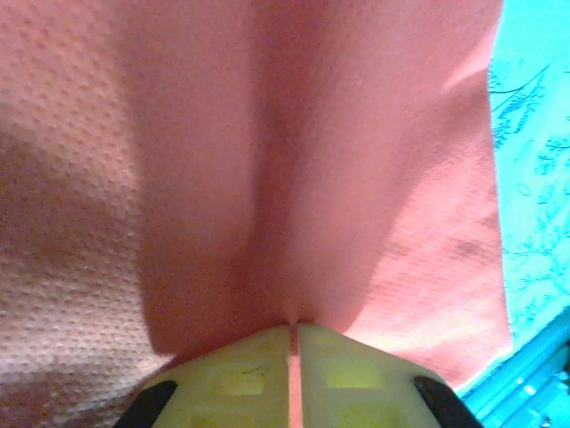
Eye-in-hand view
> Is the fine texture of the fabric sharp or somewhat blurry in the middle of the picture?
Somewhat blurry
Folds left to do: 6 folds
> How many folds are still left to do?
There are 6 folds left to do.
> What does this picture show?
A close view of pinkish-red fabric with soft folds, with yellowish gripper fingers at the bottom and a bright blue patterned surface on the right.
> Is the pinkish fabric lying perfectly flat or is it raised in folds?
Raised in folds
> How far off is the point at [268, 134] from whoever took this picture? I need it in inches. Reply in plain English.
I'd say 3 inches.
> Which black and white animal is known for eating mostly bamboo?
The giant panda
